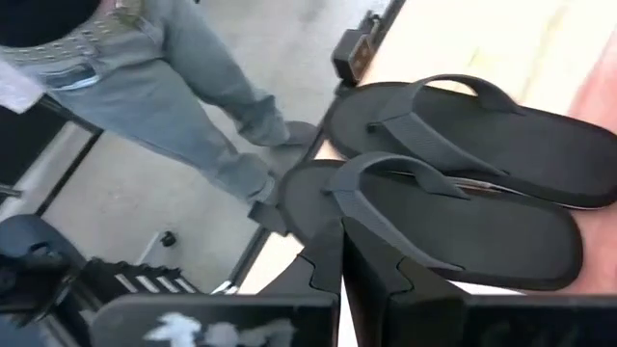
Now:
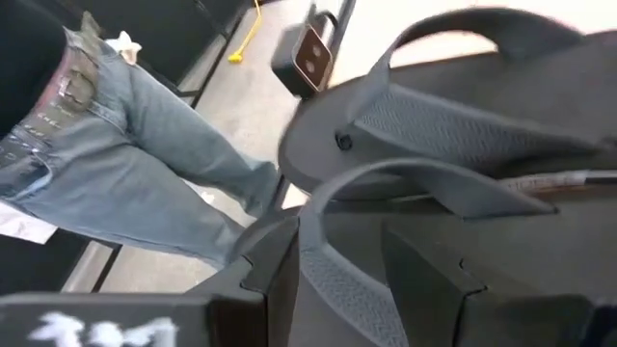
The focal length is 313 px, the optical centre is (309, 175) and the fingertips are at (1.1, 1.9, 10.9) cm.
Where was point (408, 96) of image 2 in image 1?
[418, 122]
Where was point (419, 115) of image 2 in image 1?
[421, 134]
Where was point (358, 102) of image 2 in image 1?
[387, 112]
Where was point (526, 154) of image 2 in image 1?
[466, 168]
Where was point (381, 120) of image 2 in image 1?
[398, 128]
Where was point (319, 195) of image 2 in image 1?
[357, 162]
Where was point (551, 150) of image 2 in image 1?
[478, 169]
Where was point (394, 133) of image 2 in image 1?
[403, 138]
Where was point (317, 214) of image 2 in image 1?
[356, 174]
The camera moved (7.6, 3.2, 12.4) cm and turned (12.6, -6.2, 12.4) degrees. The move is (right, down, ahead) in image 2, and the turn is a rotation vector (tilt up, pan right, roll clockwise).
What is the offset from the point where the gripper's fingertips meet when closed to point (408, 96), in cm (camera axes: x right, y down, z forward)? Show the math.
In image 1: (418, 122)
Lens distortion: small
Corrected for the turn = (418, 122) rotated by (-12.6, 6.2, -12.4) degrees = (448, 164)
Parallax in y = 164 - 96 = 68 px
Pixels from centre = 164 - 175 = -11 px
Depth = (focal length * move down - pixels from centre * move ahead) / parallax = (313 * 3.2 - (-11) * 12.4) / 68 = (1001.6 - (-136.4)) / 68 = 1138 / 68 = 16.7 cm
Right of the camera = (x - centre x) * depth / focal length = (408 - 309) * 16.7 / 313 = 5.3 cm
Down from the camera = (y - centre y) * depth / focal length = (96 - 175) * 16.7 / 313 = -4.2 cm
Offset = (right, down, depth) - fingertips = (5.3, -4.2, 16.7) - (1.1, 1.9, 10.9) = (4.2, -6.1, 5.8) cm
Would closing now pinch that exact spot? no
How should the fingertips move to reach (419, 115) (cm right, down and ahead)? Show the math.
In image 1: (421, 134)
Lens distortion: small
Corrected for the turn = (421, 134) rotated by (-12.6, 6.2, -12.4) degrees = (454, 175)
Parallax in y = 175 - 115 = 60 px
Pixels from centre = 175 - 175 = 0 px
Depth = (focal length * move down - pixels from centre * move ahead) / parallax = (313 * 3.2 - 0 * 12.4) / 60 = (1001.6 - 0) / 60 = 1001.6 / 60 = 16.7 cm
Right of the camera = (x - centre x) * depth / focal length = (419 - 309) * 16.7 / 313 = 5.9 cm
Down from the camera = (y - centre y) * depth / focal length = (115 - 175) * 16.7 / 313 = -3.2 cm
Offset = (right, down, depth) - fingertips = (5.9, -3.2, 16.7) - (1.1, 1.9, 10.9) = (4.8, -5.1, 5.8) cm
Would closing now pinch that exact spot? no
